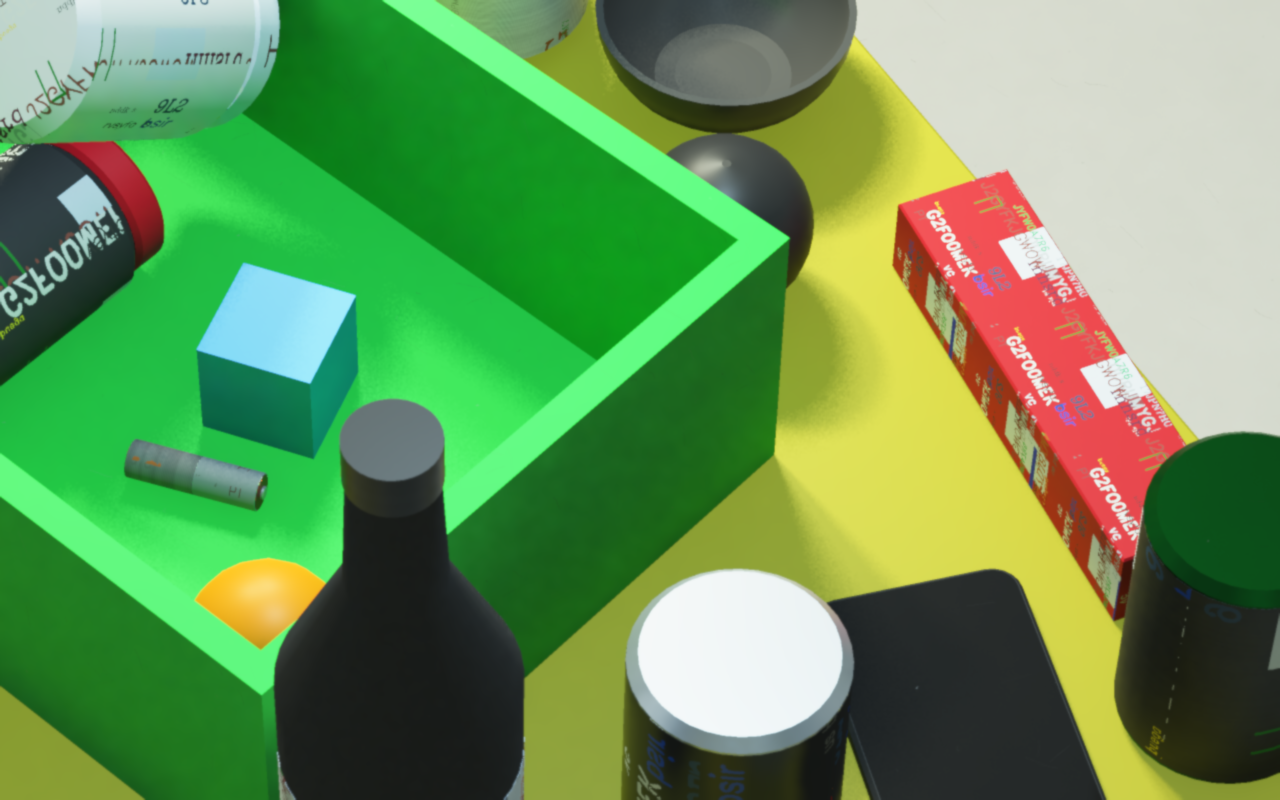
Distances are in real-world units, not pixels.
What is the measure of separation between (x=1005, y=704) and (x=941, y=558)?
0.238 feet

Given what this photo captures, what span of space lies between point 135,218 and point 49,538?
20.9 centimetres

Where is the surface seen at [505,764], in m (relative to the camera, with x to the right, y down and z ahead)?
(-0.041, 0.110, 1.477)

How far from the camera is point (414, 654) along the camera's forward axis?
56.35 inches

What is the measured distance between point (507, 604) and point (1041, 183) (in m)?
1.204

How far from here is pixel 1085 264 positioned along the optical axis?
2.776m

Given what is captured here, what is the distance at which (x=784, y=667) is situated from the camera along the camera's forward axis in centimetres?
157.3

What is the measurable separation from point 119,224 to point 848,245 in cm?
27.6

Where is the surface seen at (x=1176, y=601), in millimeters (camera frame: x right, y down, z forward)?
(178, 67, 1613)

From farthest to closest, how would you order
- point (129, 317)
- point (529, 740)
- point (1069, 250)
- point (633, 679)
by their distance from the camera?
point (1069, 250)
point (129, 317)
point (529, 740)
point (633, 679)

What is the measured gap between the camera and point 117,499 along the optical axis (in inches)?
68.71

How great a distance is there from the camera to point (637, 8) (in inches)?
74.11

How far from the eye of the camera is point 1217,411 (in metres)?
2.710

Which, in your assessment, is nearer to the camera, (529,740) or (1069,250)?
(529,740)

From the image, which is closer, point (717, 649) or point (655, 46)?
point (717, 649)

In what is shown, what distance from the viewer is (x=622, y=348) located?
1.643 m

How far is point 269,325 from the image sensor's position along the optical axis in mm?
1741
